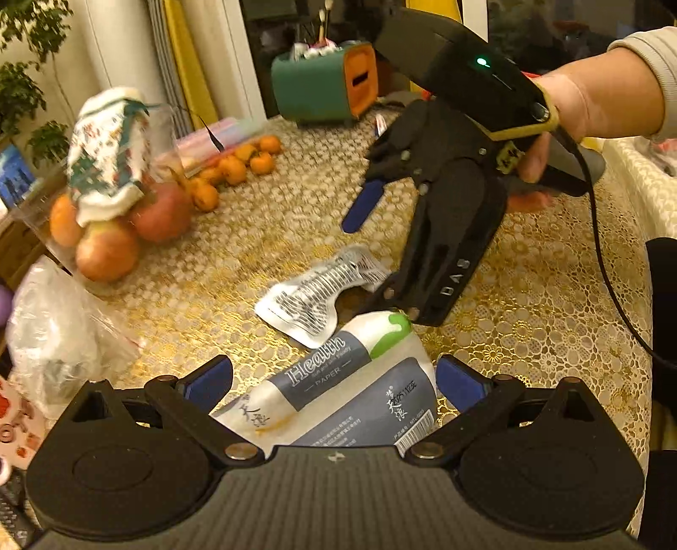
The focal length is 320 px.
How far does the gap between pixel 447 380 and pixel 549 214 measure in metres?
0.292

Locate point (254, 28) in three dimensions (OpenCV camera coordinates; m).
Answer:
(-0.444, -1.390, 1.286)

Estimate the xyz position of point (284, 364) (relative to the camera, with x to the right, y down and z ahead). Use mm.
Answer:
(-37, 60, 224)

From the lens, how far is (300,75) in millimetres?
442

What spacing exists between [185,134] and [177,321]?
1436 mm

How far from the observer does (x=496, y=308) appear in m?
0.229

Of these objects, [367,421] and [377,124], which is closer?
[367,421]

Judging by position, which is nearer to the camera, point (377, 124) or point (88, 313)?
point (88, 313)

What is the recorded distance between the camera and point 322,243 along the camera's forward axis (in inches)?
12.19

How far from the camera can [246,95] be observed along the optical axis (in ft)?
4.566

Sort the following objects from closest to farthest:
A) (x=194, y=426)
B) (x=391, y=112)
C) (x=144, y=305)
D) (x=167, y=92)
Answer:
(x=194, y=426) → (x=144, y=305) → (x=391, y=112) → (x=167, y=92)

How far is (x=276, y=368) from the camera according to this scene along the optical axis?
0.223m

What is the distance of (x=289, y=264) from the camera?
11.66 inches

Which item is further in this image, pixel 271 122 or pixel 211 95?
pixel 211 95

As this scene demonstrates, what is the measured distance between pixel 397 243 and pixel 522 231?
0.136 metres

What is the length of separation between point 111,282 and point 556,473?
422 millimetres

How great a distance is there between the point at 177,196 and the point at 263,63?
156.3 cm

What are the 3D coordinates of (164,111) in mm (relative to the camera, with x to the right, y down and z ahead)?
(-216, -216, 318)

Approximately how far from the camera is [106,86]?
0.995 metres

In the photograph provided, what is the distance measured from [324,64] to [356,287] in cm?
38.4

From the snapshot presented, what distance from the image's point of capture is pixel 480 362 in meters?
0.201

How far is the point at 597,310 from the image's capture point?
207 millimetres

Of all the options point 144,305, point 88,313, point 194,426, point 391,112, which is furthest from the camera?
point 391,112
